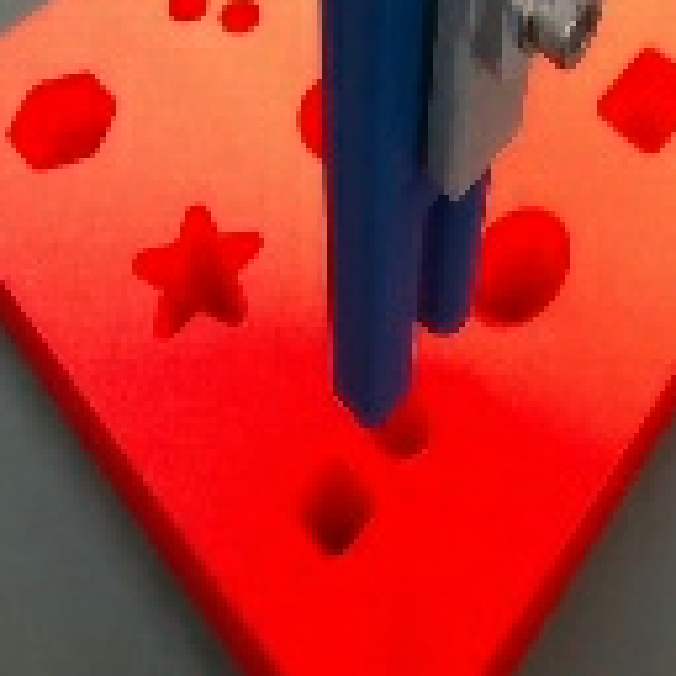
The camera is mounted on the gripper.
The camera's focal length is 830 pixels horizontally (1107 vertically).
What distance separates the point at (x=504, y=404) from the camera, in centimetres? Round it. 22 centimetres
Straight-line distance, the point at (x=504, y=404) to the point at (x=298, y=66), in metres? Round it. 0.12 metres
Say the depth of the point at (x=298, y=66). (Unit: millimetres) 281 millimetres
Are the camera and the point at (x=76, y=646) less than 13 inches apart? Yes
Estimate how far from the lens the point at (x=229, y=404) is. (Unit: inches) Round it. 9 inches
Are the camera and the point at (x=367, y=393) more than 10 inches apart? No
